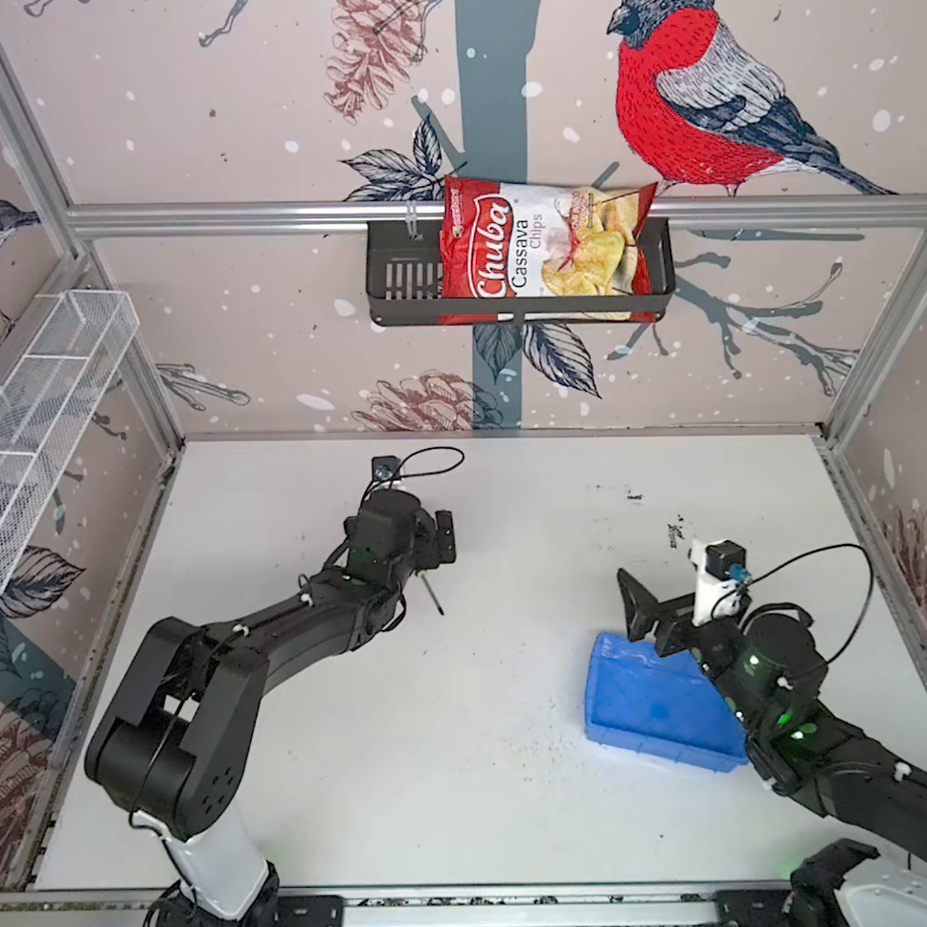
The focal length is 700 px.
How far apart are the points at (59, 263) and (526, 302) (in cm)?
64.1
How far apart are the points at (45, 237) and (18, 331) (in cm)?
16.4
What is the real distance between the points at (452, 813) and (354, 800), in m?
0.12
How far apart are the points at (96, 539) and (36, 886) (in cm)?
50.0
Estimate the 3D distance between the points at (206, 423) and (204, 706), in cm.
86.7
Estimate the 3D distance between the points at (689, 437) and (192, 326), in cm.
87.1
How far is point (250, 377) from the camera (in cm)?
118.7
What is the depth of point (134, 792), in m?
0.47
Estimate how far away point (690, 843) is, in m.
0.82
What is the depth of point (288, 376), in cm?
118.9
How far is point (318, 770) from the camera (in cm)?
87.0
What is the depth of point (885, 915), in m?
0.59
